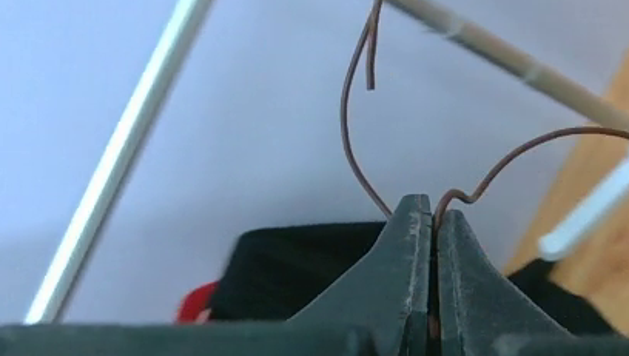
1. What's the distance from my viewpoint to pixel 577,324 (cm)? A rough figure will do.
71 cm.
2. Measure pixel 577,324 to pixel 563,290, straight line. Answer in cm. A rough figure will do.
5 cm.
3. How far from the camera would you say pixel 489,40 is (cm)? A rough figure will do.
52 cm.
4. Say how far pixel 242,208 is from pixel 76,102. Answer in cm. A rough figure will do.
19 cm.
